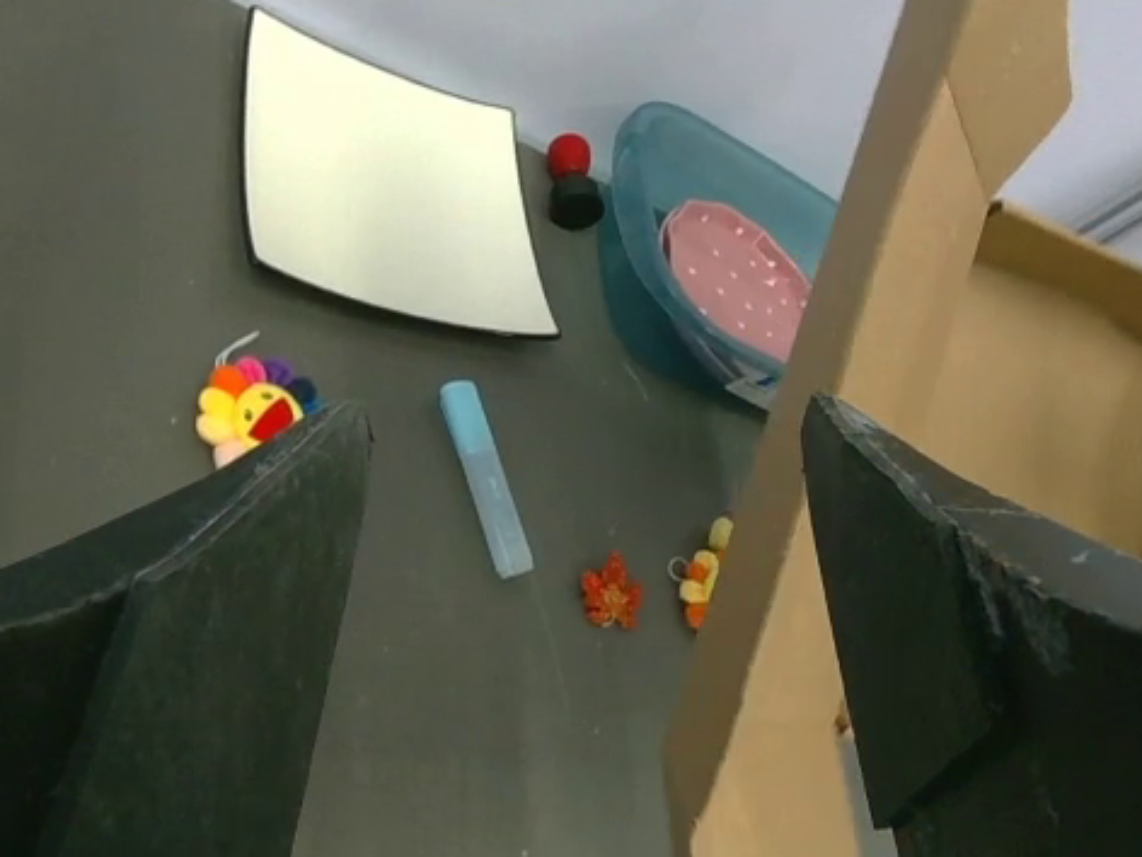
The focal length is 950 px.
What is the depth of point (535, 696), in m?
0.502
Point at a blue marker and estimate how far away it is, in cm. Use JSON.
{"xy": [458, 395], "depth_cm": 56.1}
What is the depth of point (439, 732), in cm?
45.7
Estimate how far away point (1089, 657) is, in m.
0.064
